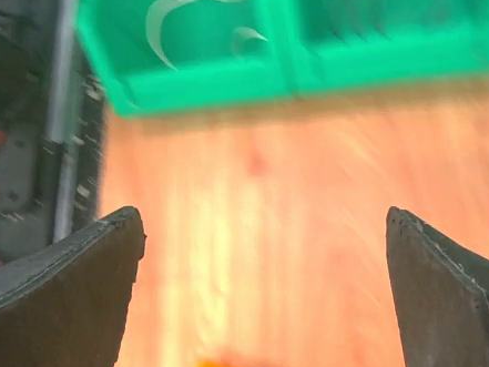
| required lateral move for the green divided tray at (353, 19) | right |
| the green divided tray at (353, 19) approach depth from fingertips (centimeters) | 19.6 |
